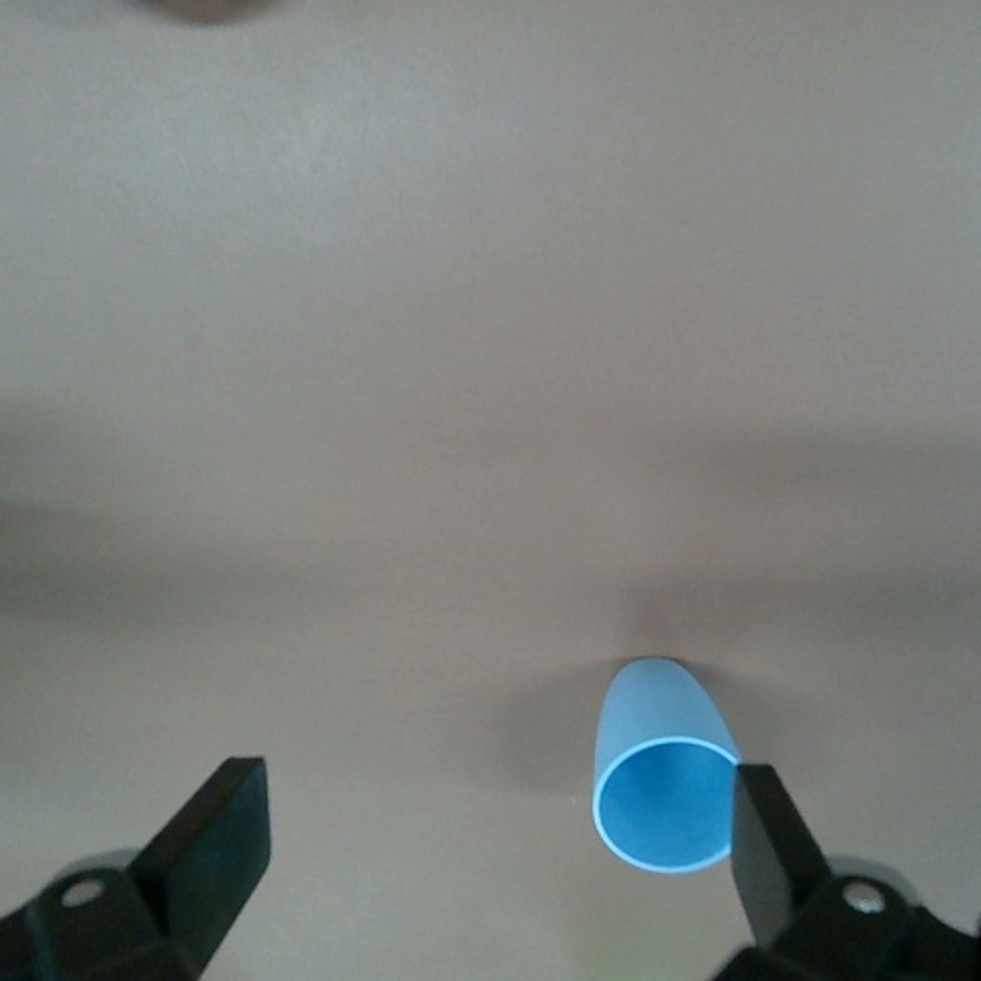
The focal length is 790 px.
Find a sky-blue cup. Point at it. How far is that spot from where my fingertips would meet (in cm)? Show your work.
Where the fingertips would meet: at (506, 781), depth ≈ 16.4 cm
Sky-blue cup: at (691, 765), depth ≈ 44.9 cm
Forward = object depth − fingertip depth = 44.9 − 16.4 = 28.5 cm
Right of the fingertips ≈ 8.6 cm
Down from the fingertips ≈ 9.5 cm
Total distance = √(forward² + right² + down²) = √(28.5² + 8.6² + 9.5²) = 31.2 cm
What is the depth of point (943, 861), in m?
0.508
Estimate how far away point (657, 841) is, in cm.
40.6
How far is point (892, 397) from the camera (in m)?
0.425
